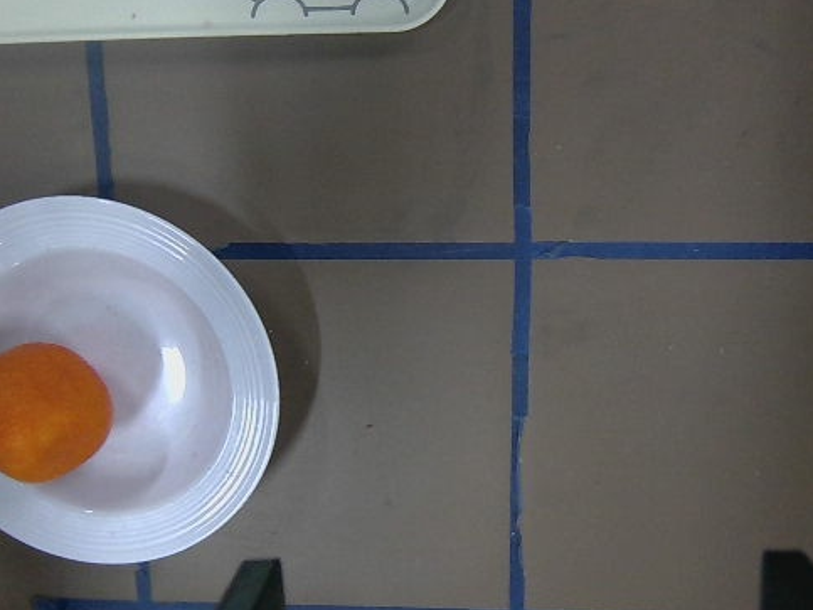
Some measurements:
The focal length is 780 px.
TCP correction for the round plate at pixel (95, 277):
9.0 inches left; 1.5 inches up.
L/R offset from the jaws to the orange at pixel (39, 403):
9.7 inches left.
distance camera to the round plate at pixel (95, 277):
18.0 inches.
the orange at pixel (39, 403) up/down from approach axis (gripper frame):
1.2 inches down.
